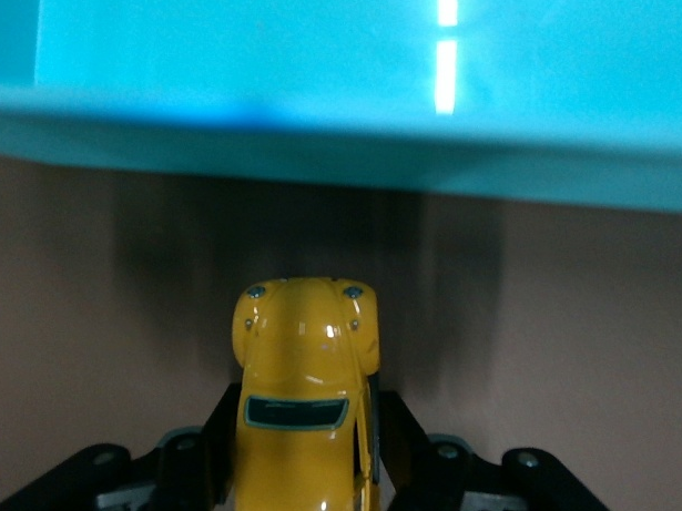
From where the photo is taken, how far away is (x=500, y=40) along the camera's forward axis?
0.499 ft

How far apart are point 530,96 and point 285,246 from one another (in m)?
0.103

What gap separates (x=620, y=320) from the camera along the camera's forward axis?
15.0 centimetres

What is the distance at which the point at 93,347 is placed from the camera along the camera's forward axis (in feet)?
0.547

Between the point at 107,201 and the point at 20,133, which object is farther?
the point at 107,201

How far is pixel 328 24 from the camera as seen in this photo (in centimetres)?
15.8

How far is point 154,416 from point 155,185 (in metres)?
0.089

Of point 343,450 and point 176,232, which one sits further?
point 176,232

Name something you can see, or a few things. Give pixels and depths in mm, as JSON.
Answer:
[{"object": "bin wall", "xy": [318, 136], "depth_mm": 64}, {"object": "car", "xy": [307, 358], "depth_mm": 129}]

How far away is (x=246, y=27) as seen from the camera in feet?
0.525

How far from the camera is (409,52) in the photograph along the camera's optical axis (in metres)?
0.155

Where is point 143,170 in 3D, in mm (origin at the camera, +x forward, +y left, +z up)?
(163, 75, 32)

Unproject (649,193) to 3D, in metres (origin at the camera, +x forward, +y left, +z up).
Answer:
(0.113, -0.082, 0.016)

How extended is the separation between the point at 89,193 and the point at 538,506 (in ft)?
0.582

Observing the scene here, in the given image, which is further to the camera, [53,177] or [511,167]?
[53,177]

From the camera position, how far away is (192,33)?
6.37 inches

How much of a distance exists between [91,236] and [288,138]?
0.425 feet

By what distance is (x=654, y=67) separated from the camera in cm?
14.8
